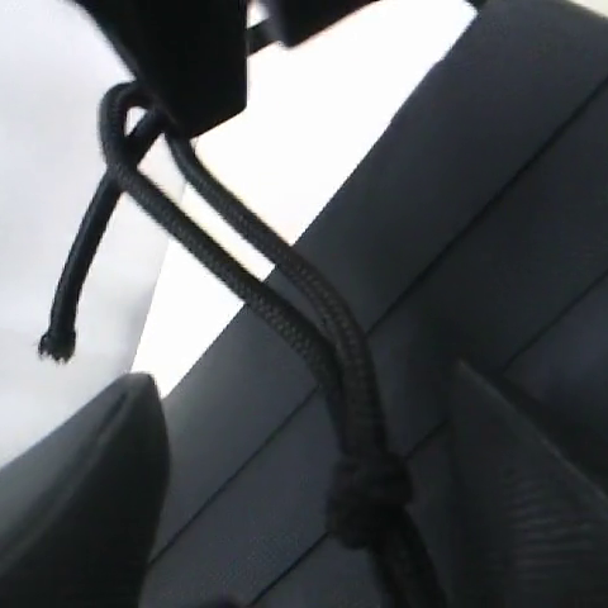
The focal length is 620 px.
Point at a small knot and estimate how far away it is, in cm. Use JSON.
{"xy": [58, 345], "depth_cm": 20.8}
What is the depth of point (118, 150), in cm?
17.0
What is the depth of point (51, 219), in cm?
40.9
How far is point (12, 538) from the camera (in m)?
0.06
